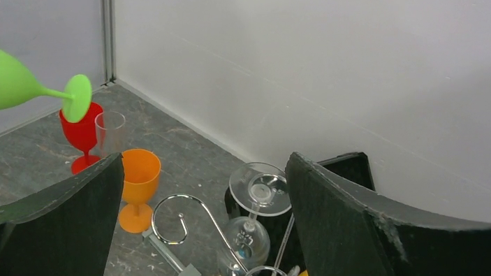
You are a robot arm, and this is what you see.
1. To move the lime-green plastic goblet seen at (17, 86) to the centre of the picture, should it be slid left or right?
Right.
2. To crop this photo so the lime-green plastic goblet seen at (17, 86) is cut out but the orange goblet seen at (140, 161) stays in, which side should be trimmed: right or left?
Left.
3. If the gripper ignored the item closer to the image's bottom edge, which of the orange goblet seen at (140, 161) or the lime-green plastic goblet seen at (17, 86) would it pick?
The lime-green plastic goblet.
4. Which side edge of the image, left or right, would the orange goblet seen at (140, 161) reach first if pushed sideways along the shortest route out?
Left.
